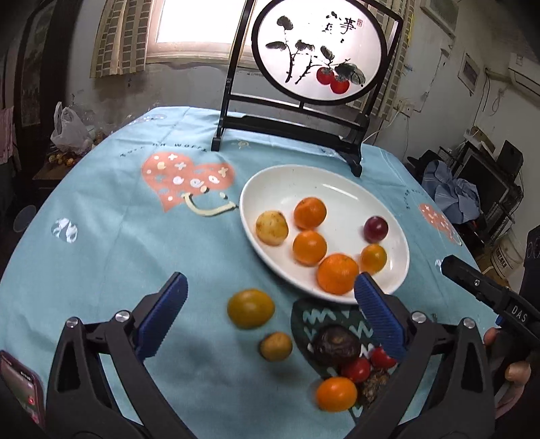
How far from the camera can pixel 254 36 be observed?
0.329 m

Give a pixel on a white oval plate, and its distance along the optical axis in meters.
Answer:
(338, 182), 0.368 meters

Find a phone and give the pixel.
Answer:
[20, 391]

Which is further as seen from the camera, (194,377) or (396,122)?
(396,122)

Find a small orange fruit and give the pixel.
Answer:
(335, 393)

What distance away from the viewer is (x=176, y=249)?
0.690 feet

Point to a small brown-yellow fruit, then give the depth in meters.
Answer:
(275, 345), 0.148 meters

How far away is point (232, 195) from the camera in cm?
30.0

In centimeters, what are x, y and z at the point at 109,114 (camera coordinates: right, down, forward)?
(-95.4, -59.2, 84.6)

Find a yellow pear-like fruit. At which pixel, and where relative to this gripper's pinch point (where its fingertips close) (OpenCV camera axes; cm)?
(271, 227), offset (0.1, -2.0, 9.7)

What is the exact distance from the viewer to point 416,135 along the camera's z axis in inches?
43.15

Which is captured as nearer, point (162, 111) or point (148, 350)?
point (148, 350)

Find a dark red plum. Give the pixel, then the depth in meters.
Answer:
[375,229], 0.275 meters

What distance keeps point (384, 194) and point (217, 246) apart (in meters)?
0.394

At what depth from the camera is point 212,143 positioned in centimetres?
39.9

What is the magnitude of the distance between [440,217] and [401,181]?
16.1cm

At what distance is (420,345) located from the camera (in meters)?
0.047

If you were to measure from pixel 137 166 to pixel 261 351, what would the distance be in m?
0.311

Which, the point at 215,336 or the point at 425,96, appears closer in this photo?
the point at 215,336

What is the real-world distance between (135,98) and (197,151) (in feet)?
3.040

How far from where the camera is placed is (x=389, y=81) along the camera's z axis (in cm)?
75.4

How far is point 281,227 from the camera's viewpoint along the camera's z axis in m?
0.232

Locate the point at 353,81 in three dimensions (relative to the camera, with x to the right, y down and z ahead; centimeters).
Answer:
(18.7, -29.8, 37.2)
